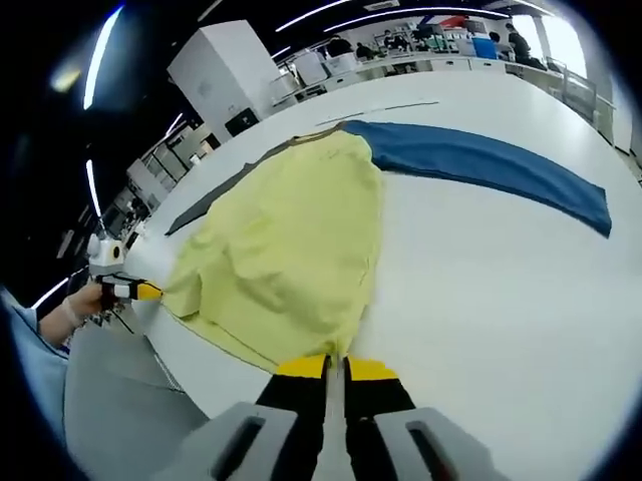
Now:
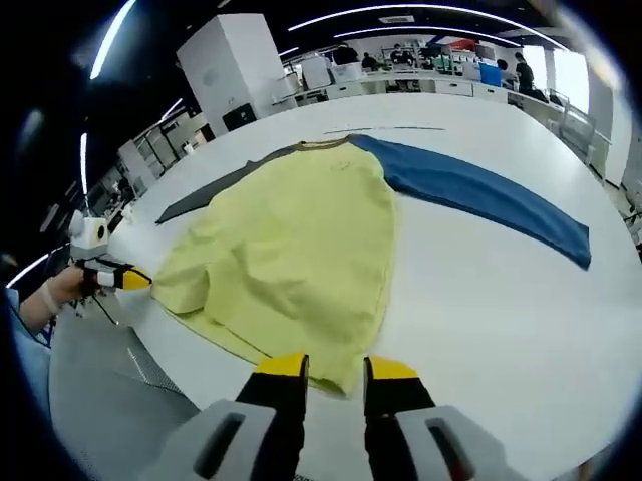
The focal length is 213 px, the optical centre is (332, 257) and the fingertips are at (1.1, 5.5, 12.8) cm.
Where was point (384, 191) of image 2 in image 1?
[371, 172]
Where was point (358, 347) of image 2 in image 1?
[340, 337]
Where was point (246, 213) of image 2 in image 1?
[238, 215]
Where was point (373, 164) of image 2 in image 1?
[362, 147]
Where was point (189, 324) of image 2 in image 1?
[191, 326]
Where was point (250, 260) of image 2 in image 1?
[235, 259]
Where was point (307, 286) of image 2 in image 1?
[286, 277]
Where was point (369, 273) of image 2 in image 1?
[352, 259]
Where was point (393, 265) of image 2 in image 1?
[379, 246]
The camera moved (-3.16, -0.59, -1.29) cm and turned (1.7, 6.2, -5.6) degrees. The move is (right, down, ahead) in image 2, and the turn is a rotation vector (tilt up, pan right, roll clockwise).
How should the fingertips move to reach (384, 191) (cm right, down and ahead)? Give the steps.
Same point in image 1: (371, 172)
Lens distortion: small
Without the rotation = (371, 172) rotated by (-1.7, -6.2, 5.6) degrees = (355, 183)
Disparity in x = 355 - 384 = -29 px
Pixels from centre = 355 - 332 = 23 px
Depth = (focal length * move right - pixels from centre * move ahead) / disparity = (213 * (-3.16) - 23 * (-1.29)) / (-29) = (-673.08 - (-29.67)) / (-29) = -643.41 / (-29) = 22.2 cm
Right of the camera: about 5.8 cm
Down from the camera: about -7.2 cm
Offset = (right, down, depth) - fingertips = (5.8, -7.2, 22.2) - (1.1, 5.5, 12.8) = (4.7, -12.7, 9.4) cm
Would closing now pinch that exact spot? no
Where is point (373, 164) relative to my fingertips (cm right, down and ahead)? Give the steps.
Same point in image 1: (362, 147)
Lens distortion: small
Without the rotation = (362, 147) rotated by (-1.7, -6.2, 5.6) degrees = (349, 158)
Disparity in x = 349 - 373 = -24 px
Pixels from centre = 349 - 332 = 17 px
Depth = (focal length * move right - pixels from centre * move ahead) / disparity = (213 * (-3.16) - 17 * (-1.29)) / (-24) = (-673.08 - (-21.93)) / (-24) = -651.15 / (-24) = 27.1 cm
Right of the camera: about 5.7 cm
Down from the camera: about -12.8 cm
Offset = (right, down, depth) - fingertips = (5.7, -12.8, 27.1) - (1.1, 5.5, 12.8) = (4.6, -18.3, 14.3) cm
Would closing now pinch that exact spot? no
